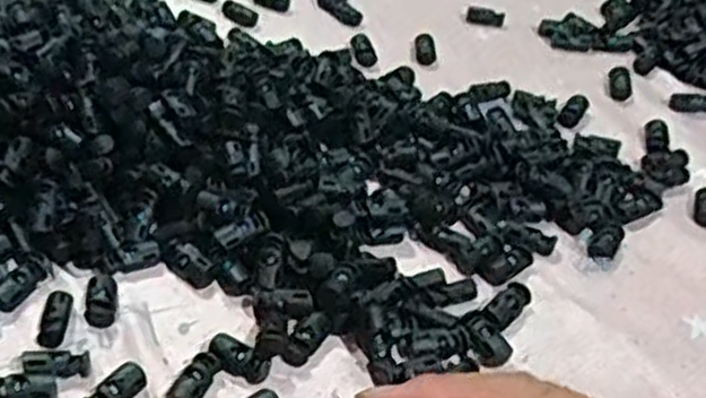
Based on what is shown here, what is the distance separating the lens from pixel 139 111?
44.0 centimetres

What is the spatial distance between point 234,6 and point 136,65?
0.547 ft

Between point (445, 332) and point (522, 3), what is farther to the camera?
point (522, 3)

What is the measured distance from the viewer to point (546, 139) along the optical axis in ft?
1.70

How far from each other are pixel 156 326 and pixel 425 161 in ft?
0.60

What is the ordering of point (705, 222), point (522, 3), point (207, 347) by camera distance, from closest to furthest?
point (207, 347), point (705, 222), point (522, 3)

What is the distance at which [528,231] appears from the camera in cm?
46.0

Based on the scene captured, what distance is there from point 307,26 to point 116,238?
25.5 cm

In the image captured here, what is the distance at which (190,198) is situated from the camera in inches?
16.58

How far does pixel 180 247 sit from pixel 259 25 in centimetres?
23.7

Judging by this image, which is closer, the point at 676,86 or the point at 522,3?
the point at 676,86

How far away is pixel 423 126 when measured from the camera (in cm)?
50.8

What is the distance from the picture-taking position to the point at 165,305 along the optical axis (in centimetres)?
39.3

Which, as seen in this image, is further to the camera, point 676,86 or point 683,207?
point 676,86

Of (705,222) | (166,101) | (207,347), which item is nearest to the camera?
(207,347)

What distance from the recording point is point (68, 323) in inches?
14.55

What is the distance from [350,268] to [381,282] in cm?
1.5

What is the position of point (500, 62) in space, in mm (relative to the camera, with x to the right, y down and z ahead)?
(98, -90, 604)

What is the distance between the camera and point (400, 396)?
0.24m

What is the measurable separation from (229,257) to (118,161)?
79mm

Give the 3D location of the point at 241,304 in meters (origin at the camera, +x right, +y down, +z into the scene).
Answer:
(-0.052, 0.049, 0.399)

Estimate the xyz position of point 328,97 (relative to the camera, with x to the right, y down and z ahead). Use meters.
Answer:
(-0.015, -0.057, 0.504)

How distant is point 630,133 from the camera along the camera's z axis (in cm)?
55.7
